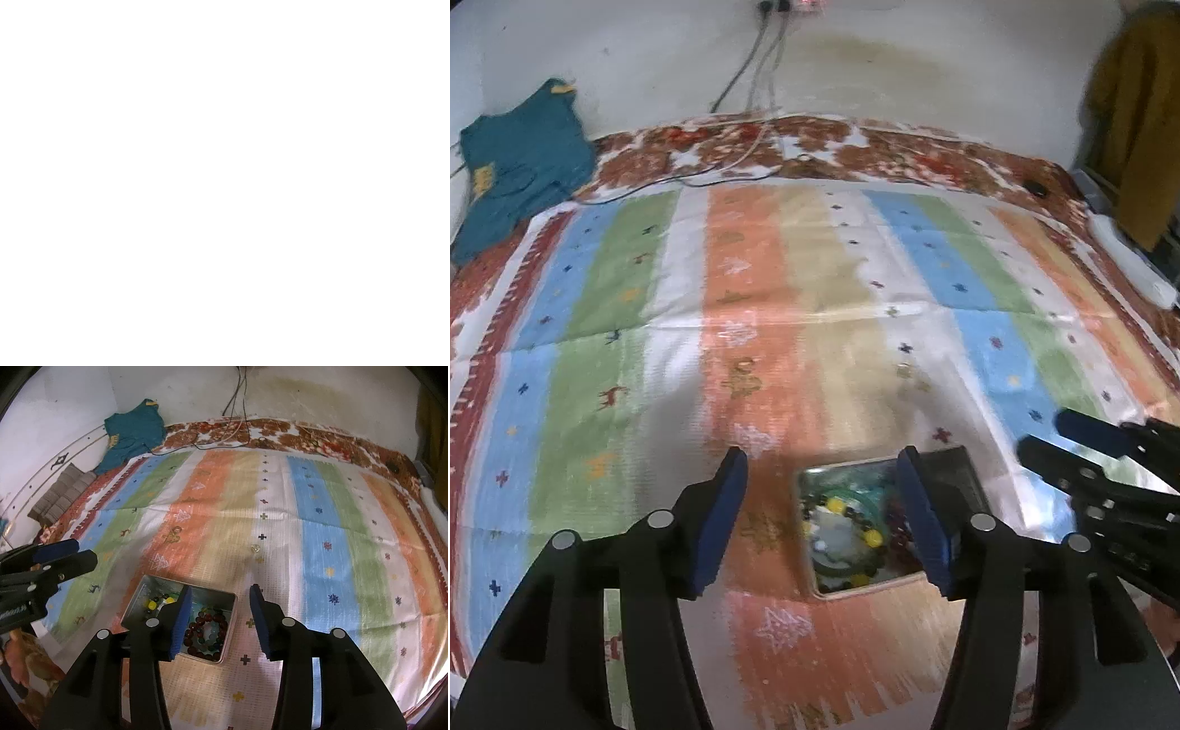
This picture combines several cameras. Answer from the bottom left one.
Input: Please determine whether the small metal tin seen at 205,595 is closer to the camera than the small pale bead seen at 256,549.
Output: Yes.
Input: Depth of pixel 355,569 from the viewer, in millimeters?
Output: 272 millimeters.
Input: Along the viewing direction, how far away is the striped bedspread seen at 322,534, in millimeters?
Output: 324 millimeters.
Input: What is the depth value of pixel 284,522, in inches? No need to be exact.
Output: 14 inches.
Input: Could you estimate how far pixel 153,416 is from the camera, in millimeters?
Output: 795 millimeters.
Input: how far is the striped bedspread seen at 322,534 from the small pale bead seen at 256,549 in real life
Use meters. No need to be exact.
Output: 0.15 meters.
